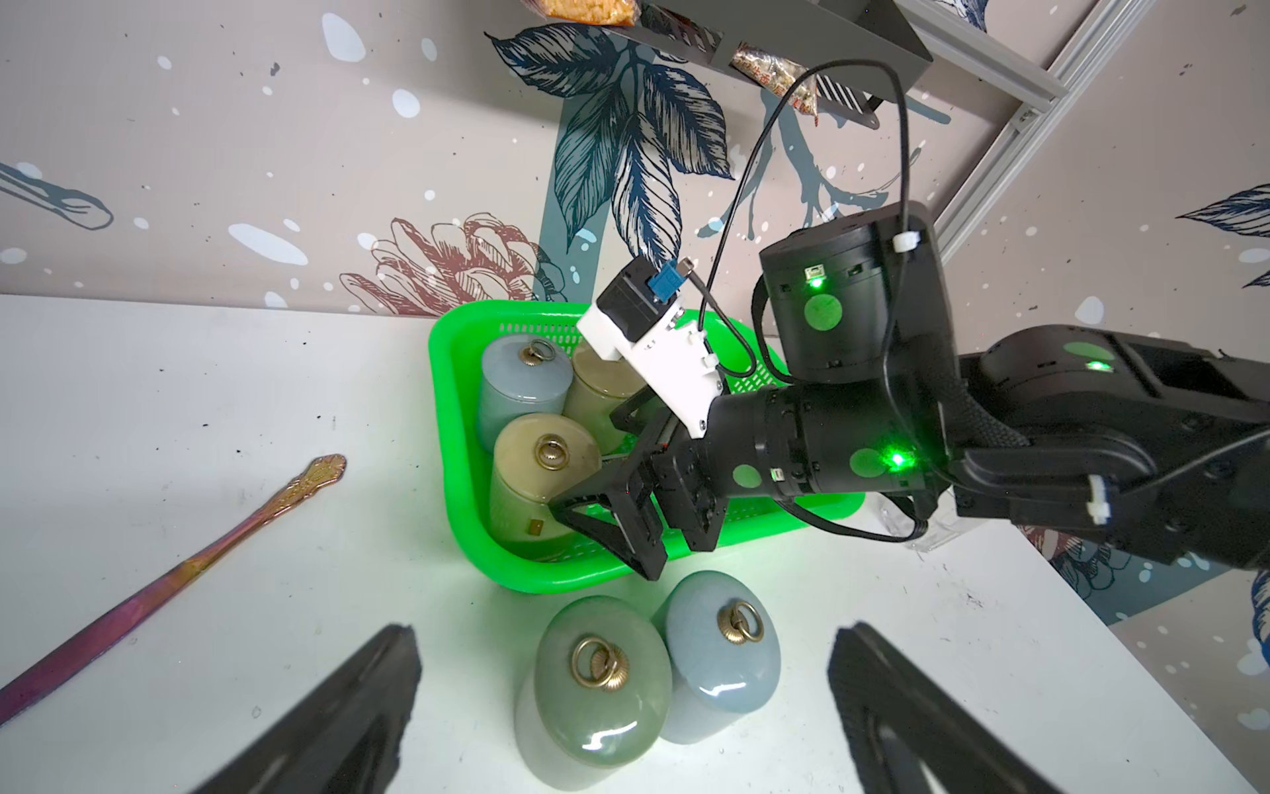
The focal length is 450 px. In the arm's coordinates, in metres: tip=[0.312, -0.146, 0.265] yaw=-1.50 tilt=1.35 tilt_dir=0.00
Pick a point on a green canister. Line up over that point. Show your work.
Green canister: pixel (602, 676)
Spot straight below the gripper: below the image
Gap right in the image ≈ 0.037 m
Gap up in the image ≈ 0.049 m
Image right, in the arm's axes = (cos(yaw), sin(yaw)) = (cos(-1.50), sin(-1.50)) = (0.071, -0.997)
Image up, in the arm's axes = (-sin(yaw), cos(yaw)) = (0.997, 0.071)
Move = gap right × image right + gap up × image up = 0.037 × (0.071, -0.997) + 0.049 × (0.997, 0.071) = (0.051, -0.033) m
Goal = tip + move = (0.312, -0.146) + (0.051, -0.033) = (0.363, -0.179) m
Distance to move = √(0.051² + (-0.033)²) = 0.061 m
Lined up before moving (within 0.02 m)? 0.061 ≥ 0.02, so no
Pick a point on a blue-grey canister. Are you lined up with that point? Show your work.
Blue-grey canister: pixel (721, 640)
Spot straight below the gripper: below the image
Gap right in the image ≈ 0.112 m
Gap up in the image ≈ 0.076 m
Image right, in the arm's axes = (cos(yaw), sin(yaw)) = (cos(-1.50), sin(-1.50)) = (0.071, -0.997)
Image up, in the arm's axes = (-sin(yaw), cos(yaw)) = (0.997, 0.071)
Move = gap right × image right + gap up × image up = 0.112 × (0.071, -0.997) + 0.076 × (0.997, 0.071) = (0.084, -0.106) m
Goal = tip + move = (0.312, -0.146) + (0.084, -0.106) = (0.396, -0.252) m
Distance to move = √(0.084² + (-0.106)²) = 0.135 m
Lined up (within 0.02 m)? 0.135 ≥ 0.02, so no
